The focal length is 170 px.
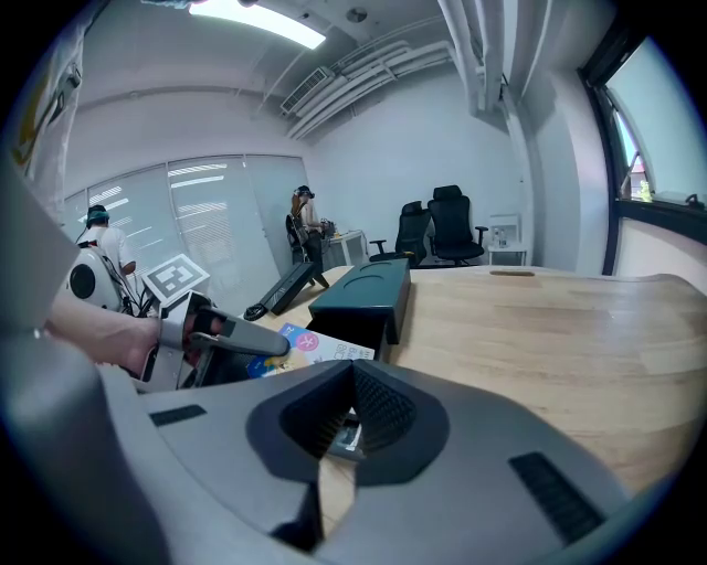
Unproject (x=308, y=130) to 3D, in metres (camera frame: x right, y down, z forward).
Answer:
(-0.793, -2.610, 2.310)

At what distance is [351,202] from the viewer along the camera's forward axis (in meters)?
2.75

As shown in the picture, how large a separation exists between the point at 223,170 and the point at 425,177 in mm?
2865

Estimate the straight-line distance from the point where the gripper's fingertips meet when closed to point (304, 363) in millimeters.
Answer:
104

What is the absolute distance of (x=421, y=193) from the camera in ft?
6.75

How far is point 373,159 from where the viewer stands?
2.22 meters

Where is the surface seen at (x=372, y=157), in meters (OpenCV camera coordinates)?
(0.290, -1.868, 2.220)

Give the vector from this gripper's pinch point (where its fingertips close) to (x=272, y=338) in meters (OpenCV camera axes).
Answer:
(-0.088, 0.016, 0.071)

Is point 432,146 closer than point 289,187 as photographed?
Yes

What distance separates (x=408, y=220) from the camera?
2.10 meters

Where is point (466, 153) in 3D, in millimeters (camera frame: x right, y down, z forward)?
(1371, -1523, 1515)

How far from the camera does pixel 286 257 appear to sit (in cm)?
272.7

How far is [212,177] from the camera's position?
1708 millimetres

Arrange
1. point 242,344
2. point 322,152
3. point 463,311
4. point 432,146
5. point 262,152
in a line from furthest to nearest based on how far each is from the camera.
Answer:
point 322,152 → point 262,152 → point 432,146 → point 463,311 → point 242,344

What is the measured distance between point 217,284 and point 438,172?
3316mm

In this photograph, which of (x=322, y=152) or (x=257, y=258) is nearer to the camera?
(x=257, y=258)

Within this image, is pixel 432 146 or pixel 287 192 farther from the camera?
pixel 287 192

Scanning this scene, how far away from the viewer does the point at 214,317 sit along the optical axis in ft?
0.50

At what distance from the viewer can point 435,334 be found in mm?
245

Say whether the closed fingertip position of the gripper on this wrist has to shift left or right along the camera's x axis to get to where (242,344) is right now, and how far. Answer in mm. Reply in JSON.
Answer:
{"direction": "left", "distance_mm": 113}

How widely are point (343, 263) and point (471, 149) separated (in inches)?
111.16

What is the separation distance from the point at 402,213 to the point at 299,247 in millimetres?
1586

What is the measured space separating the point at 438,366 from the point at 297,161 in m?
3.64

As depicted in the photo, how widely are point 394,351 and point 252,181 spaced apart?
3.02 metres

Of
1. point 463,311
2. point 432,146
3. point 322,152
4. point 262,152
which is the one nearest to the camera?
point 463,311

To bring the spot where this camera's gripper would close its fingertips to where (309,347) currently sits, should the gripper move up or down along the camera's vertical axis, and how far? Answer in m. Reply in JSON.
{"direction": "down", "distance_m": 0.033}

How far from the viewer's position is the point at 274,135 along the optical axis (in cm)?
226.0
